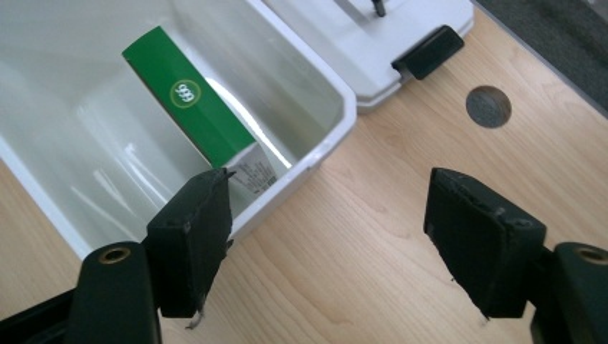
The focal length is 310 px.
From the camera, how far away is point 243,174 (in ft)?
0.60

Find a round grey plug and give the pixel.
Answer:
(489, 106)

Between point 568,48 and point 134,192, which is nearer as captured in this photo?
point 134,192

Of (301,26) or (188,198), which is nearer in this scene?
(188,198)

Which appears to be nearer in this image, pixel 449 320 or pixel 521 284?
pixel 521 284

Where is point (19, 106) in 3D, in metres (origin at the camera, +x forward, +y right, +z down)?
(0.266, -0.244, -0.056)

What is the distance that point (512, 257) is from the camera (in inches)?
2.61

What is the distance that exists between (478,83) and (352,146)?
15.7 centimetres

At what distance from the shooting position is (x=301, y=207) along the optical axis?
302mm

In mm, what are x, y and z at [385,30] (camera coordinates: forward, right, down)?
(312, 82, -141)

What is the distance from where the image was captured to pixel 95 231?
188 millimetres

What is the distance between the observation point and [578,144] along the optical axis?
322 mm

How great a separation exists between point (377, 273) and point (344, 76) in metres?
0.19

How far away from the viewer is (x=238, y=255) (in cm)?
29.1

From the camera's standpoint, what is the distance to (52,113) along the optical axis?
29.9cm

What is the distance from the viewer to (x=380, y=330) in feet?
0.92

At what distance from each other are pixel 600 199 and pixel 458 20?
23.0cm
